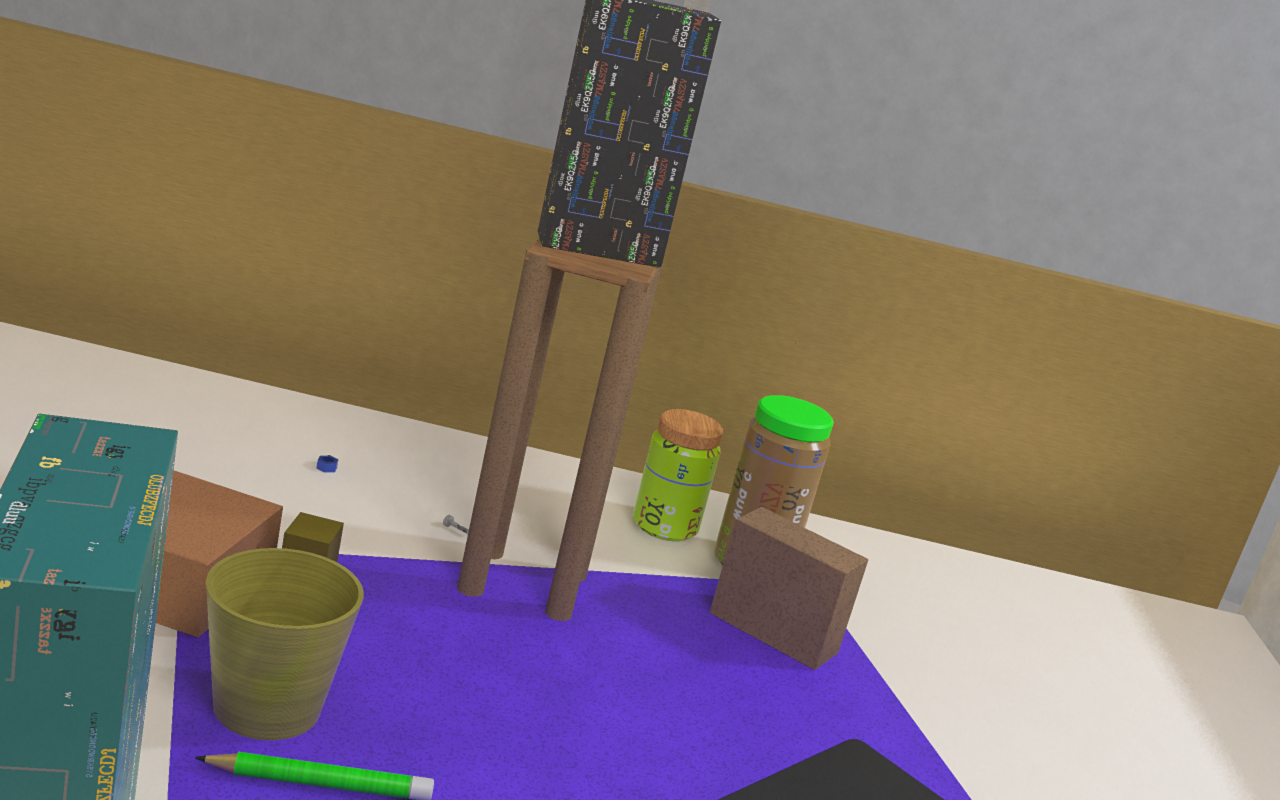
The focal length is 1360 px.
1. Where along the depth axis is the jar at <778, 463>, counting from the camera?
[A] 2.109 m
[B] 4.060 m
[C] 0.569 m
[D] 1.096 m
D
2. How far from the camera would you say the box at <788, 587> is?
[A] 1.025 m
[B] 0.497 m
A
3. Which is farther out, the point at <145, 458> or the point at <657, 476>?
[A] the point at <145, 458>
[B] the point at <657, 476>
B
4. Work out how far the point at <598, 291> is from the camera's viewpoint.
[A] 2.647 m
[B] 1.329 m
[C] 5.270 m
B
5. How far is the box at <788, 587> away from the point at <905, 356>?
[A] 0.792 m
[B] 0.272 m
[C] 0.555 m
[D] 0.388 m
D
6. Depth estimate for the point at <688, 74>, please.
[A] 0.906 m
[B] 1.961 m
A
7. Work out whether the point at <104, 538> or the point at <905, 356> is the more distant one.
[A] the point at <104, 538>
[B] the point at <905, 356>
B
